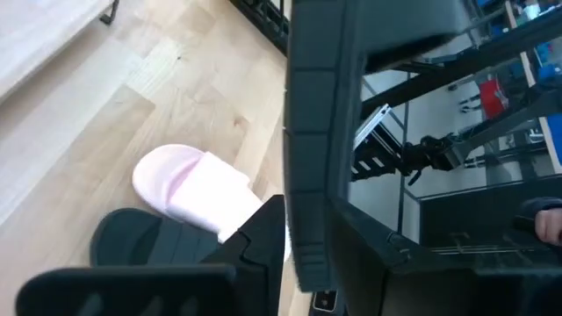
Which is nearest the camera out of point x=443, y=95 and point x=520, y=226?
Point x=520, y=226.
Which is nearest the camera out of point x=253, y=57 and point x=432, y=229?
Point x=253, y=57.
Which is nearest the camera out of point x=463, y=60 and point x=195, y=207?
Point x=195, y=207.
Find the depth of point x=321, y=92. I need it in inches.
3.8 in.
how far between point x=195, y=207 and point x=443, y=95
I need it in inches.
166.3 in.
